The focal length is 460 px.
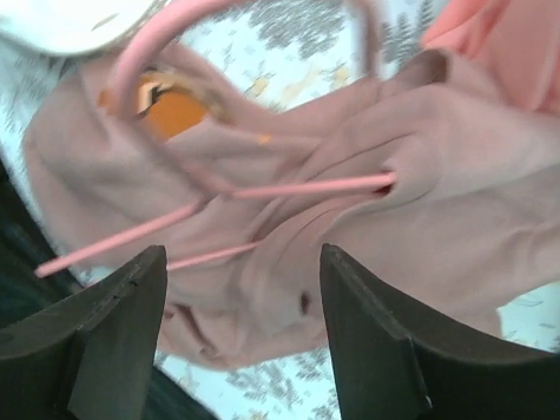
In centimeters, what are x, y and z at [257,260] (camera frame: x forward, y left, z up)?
(26.2, 1.3, -2.8)

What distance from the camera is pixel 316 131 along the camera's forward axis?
0.945 feet

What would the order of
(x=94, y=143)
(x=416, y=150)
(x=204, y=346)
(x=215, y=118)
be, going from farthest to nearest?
(x=204, y=346) > (x=94, y=143) > (x=215, y=118) > (x=416, y=150)

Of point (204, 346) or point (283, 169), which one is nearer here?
point (283, 169)

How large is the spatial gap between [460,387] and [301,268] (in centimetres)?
19.7

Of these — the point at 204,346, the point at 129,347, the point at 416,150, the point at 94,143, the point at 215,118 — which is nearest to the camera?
the point at 129,347

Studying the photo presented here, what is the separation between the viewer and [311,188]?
0.783 ft

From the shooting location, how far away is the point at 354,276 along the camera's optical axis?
0.114 metres

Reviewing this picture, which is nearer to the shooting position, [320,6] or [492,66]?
[492,66]

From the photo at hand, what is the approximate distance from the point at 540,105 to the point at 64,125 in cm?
28.3

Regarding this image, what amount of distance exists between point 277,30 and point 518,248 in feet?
0.732

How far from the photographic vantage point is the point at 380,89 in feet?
1.019

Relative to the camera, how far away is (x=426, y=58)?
0.302 meters

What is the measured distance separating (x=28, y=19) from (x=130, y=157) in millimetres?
132

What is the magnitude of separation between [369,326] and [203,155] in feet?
0.599

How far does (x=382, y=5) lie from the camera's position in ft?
1.107

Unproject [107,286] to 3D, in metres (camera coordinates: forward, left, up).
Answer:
(0.103, 0.039, -0.017)

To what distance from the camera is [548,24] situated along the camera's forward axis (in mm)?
217

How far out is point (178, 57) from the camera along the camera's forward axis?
34.8 centimetres

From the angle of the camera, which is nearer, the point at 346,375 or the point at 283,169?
the point at 346,375

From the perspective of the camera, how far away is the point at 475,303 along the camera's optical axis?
26.7cm

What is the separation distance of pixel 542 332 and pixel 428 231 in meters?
0.143

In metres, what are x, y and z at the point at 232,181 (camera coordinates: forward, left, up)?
(0.263, 0.027, 0.017)
